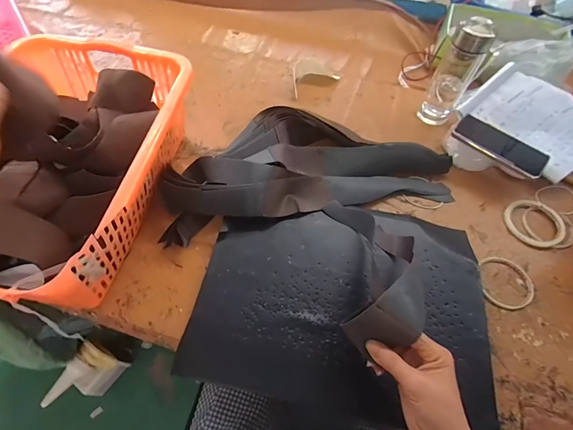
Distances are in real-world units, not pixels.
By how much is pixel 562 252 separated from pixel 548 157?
17.4 cm

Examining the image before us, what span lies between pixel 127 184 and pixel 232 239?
0.582ft

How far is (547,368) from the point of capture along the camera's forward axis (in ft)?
1.499

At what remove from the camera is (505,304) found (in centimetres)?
50.3

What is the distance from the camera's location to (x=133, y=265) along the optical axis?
1.672 ft

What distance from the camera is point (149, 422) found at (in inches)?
38.30

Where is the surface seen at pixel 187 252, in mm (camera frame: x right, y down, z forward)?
(-159, 61, 517)

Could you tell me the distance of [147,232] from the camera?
0.536 metres

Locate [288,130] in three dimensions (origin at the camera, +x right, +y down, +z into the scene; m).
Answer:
(0.004, -0.166, 0.637)

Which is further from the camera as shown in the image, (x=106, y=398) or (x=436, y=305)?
(x=106, y=398)

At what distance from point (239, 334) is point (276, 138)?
365 mm

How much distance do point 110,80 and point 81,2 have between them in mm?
739

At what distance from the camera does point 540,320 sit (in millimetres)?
493

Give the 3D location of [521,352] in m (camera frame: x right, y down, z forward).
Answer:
(0.333, 0.195, 0.468)

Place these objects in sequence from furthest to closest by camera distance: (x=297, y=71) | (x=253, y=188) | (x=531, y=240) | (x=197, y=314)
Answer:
(x=297, y=71) → (x=531, y=240) → (x=253, y=188) → (x=197, y=314)

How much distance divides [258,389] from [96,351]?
0.720 m

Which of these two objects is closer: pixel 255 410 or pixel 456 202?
pixel 255 410

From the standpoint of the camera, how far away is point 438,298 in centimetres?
48.3

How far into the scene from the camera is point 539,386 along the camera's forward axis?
1.457ft

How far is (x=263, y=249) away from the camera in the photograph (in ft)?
1.673

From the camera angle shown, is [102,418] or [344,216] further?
[102,418]

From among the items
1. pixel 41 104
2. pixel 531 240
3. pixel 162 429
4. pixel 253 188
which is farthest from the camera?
pixel 162 429

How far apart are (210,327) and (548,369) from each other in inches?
18.53
